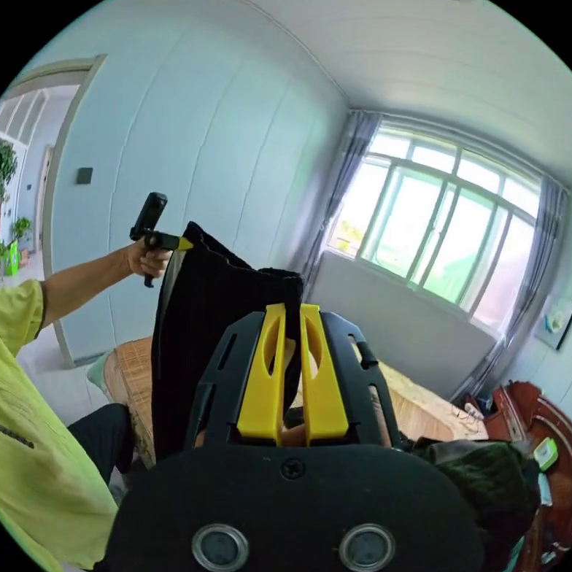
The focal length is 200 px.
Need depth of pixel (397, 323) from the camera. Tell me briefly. The depth of pixel (397, 323) is 2.2 metres.
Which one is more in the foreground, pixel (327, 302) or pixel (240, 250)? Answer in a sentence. In this photo, of pixel (327, 302) and pixel (240, 250), the one closer to the camera is pixel (240, 250).
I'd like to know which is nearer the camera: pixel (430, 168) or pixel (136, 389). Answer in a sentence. Between pixel (136, 389) and pixel (430, 168), the nearer to the camera turns out to be pixel (136, 389).
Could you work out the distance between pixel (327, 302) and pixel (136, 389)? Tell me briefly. The 3D distance between pixel (327, 302) and pixel (136, 389) comes to 2.4 metres.
